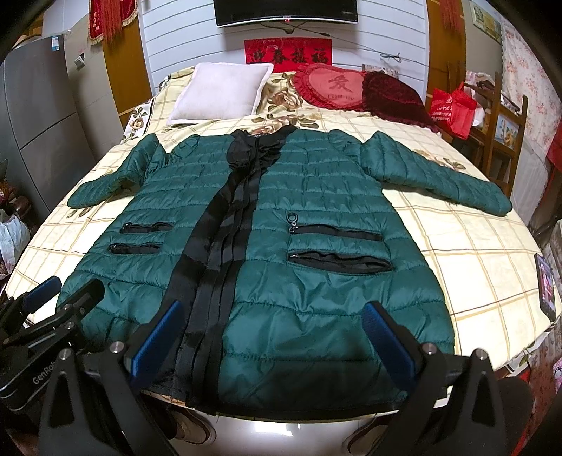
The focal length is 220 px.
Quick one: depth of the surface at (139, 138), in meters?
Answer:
The depth is 0.738 meters.
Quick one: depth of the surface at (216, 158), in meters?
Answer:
The depth is 0.416 meters.
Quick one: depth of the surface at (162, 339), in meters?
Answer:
The depth is 0.080 meters.
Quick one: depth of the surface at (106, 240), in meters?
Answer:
The depth is 0.266 meters.
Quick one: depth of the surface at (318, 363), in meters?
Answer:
The depth is 0.139 meters.
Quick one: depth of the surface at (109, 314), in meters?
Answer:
The depth is 0.172 meters.
